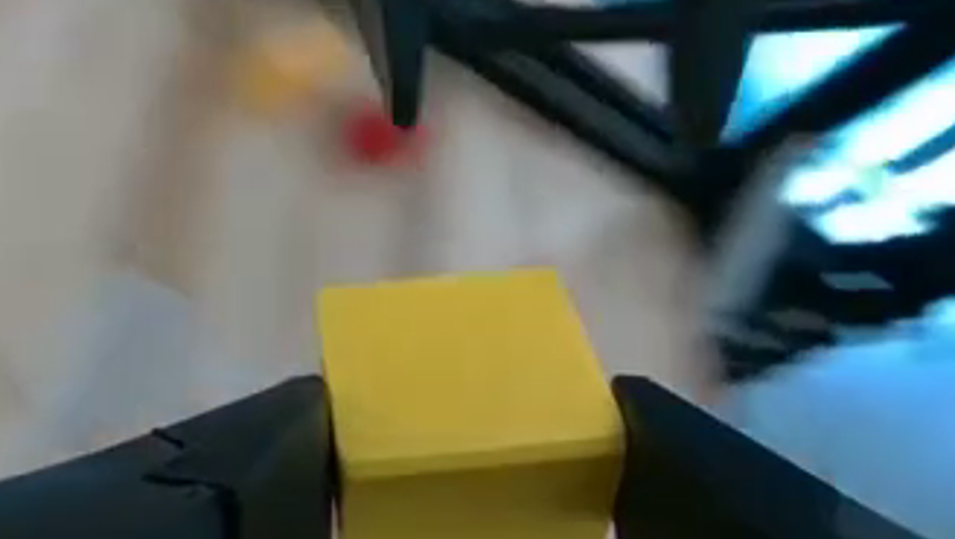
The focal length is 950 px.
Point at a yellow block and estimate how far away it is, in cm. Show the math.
Position in the image: (476, 423)
Endpoints: (340, 454), (619, 430)
Size in the image = √((619 − 340)² + (454 − 430)²) = 280 px
True size ≈ 2.9 cm
Distance from the camera = focal length × true size ÷ size in the image = 950 × 2.9 ÷ 280 = 9.8 cm
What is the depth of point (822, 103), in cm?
62.7
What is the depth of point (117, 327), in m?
0.374
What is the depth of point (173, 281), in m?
0.402
